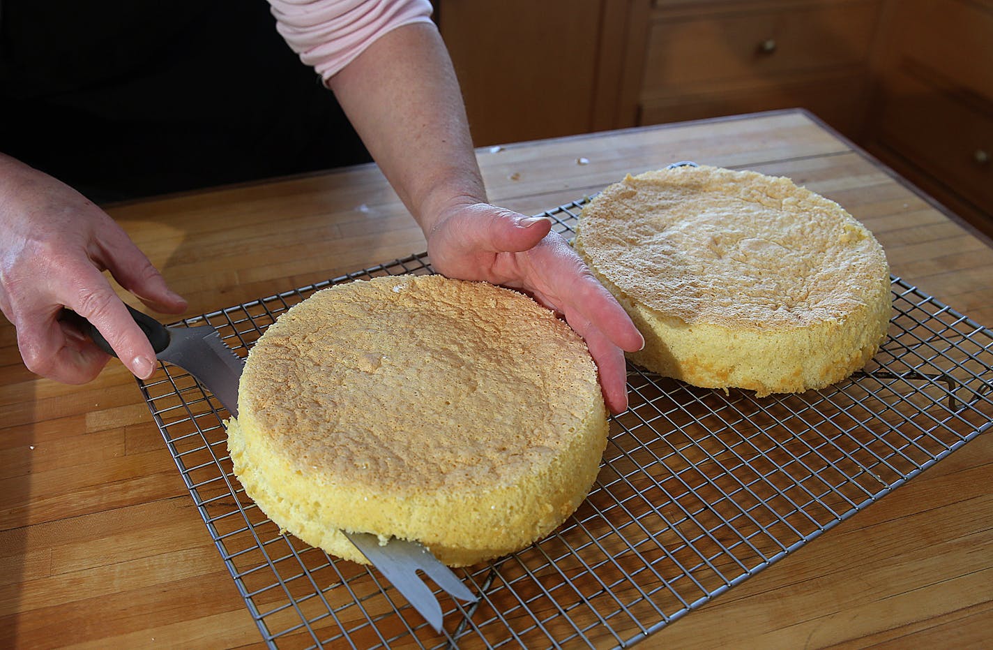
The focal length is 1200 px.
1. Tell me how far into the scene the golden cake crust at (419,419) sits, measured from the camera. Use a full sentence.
Judging by eye, the golden cake crust at (419,419) is 71.8 cm from the camera.
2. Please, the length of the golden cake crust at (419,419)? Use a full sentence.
The span of the golden cake crust at (419,419) along its longest direction is 22.5 cm.
